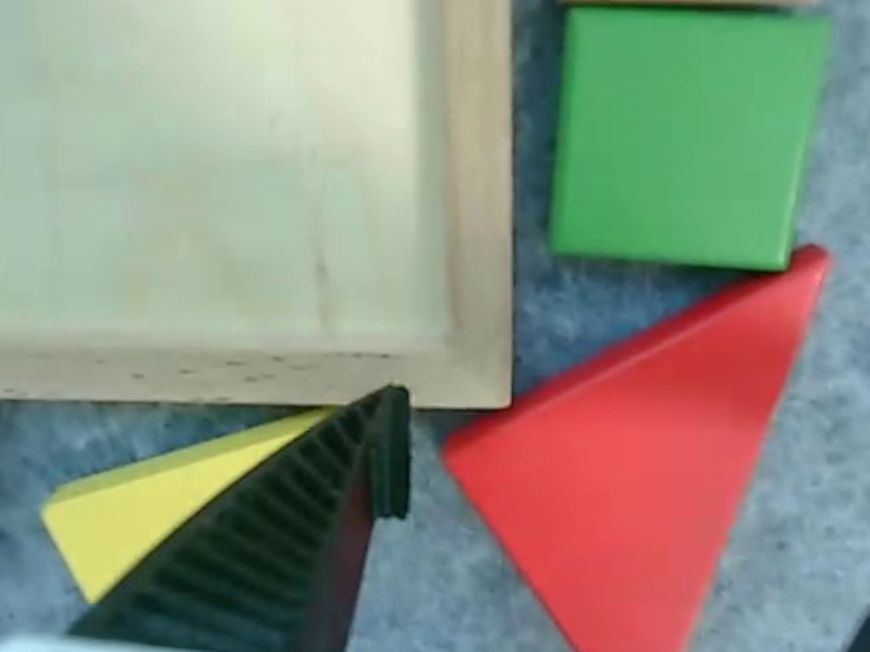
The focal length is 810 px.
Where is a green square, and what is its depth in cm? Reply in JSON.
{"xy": [687, 105], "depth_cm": 11.4}
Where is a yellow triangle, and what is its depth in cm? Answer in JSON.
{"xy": [107, 519], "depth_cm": 14.2}
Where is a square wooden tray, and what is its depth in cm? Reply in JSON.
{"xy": [135, 262], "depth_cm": 13.5}
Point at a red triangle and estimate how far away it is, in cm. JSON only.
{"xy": [607, 481], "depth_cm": 13.2}
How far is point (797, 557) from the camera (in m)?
0.144
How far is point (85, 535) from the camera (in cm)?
14.3
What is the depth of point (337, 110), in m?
0.124
